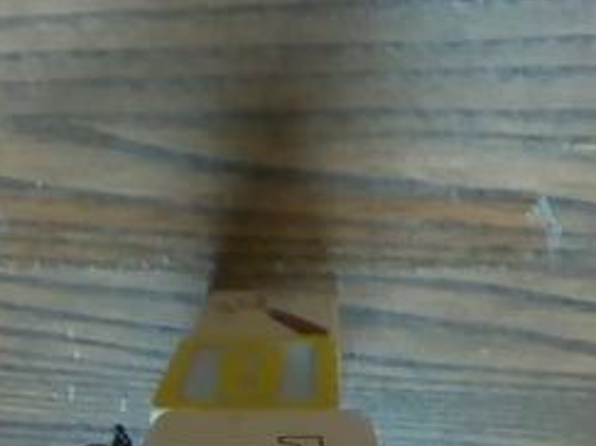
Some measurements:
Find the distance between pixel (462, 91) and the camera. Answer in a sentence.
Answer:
The camera is separated from pixel (462, 91) by 17.0 cm.
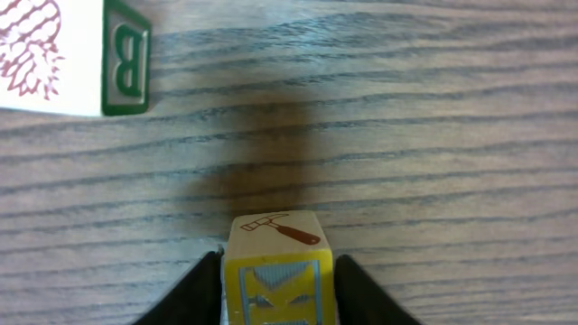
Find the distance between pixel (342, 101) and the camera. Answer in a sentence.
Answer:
The camera is separated from pixel (342, 101) by 10.2 cm.
